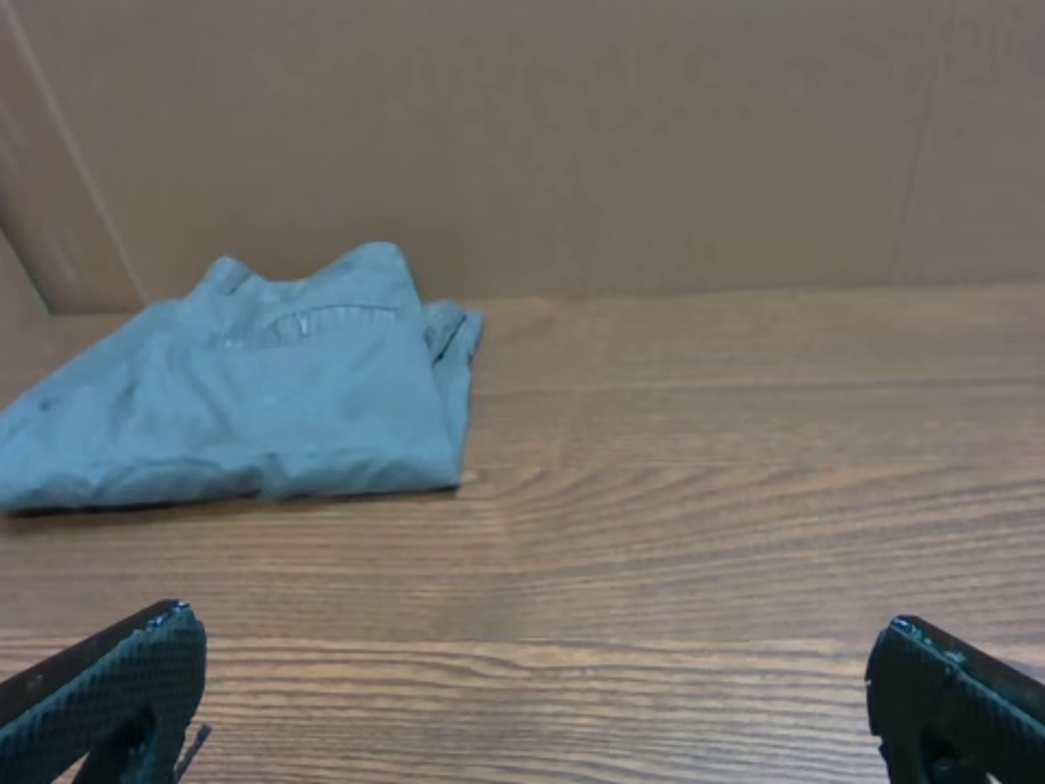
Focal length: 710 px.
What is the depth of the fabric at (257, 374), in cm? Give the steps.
Actual size: about 27.7 cm
Endpoints: (36, 386), (468, 363)
Apparent size = sqrt((468 - 36)^2 + (386 - 363)^2) = 433 px
Depth = focal length * actual size / apparent size = 710 * 27.7 / 433 = 45.4 cm
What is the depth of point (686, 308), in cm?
57.2
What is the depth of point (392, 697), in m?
0.282
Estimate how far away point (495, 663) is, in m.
0.293
